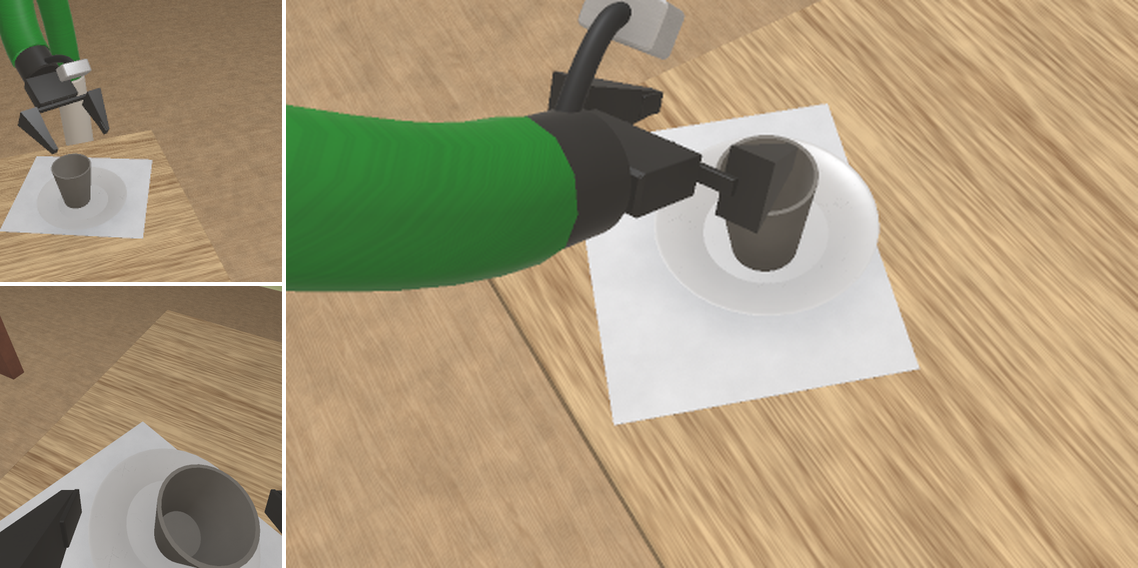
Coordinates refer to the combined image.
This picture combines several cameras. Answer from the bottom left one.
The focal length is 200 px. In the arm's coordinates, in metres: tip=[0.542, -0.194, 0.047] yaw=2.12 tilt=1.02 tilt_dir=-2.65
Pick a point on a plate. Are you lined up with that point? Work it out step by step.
Plate: pixel (133, 524)
Where the gripper would land if it went straight down: (162, 517)
Offset right in the image ≈ -0.013 m
Offset up in the image ≈ 0.015 m, after correcting for the viewing angle (in raw pixels, the point is below the landing spot)
Image right, in the arm's axes = (cos(yaw), sin(yaw)) = (cos(2.12), sin(2.12)) = (-0.522, 0.853)
Image up, in the arm's axes = (-sin(yaw), cos(yaw)) = (-0.853, -0.522)
Move = offset right · image right + offset up · image up = -0.013 · (-0.522, 0.853) + 0.015 · (-0.853, -0.522) = (-0.006, -0.019) m
Target = tip + move = (0.542, -0.194) + (-0.006, -0.019) = (0.536, -0.213) m
Distance to move = √((-0.006)² + (-0.019)²) = 0.01992 m
Lined up (within 0.02 m)? 0.01992 < 0.02, so yes
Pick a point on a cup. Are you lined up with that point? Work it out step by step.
Cup: pixel (205, 519)
Where the gripper would land if it went straight down: (162, 517)
Offset right in the image ≈ 0.056 m
Offset up in the image ≈ 0.015 m
Image right, in the arm's axes = (cos(yaw), sin(yaw)) = (cos(2.12), sin(2.12)) = (-0.522, 0.853)
Image up, in the arm's axes = (-sin(yaw), cos(yaw)) = (-0.853, -0.522)
Move = offset right · image right + offset up · image up = 0.056 · (-0.522, 0.853) + 0.015 · (-0.853, -0.522) = (-0.042, 0.040) m
Target = tip + move = (0.542, -0.194) + (-0.042, 0.040) = (0.500, -0.154) m
Distance to move = √((-0.042)² + 0.040²) = 0.058 m
Lined up (within 0.02 m)? 0.058 ≥ 0.02, so no
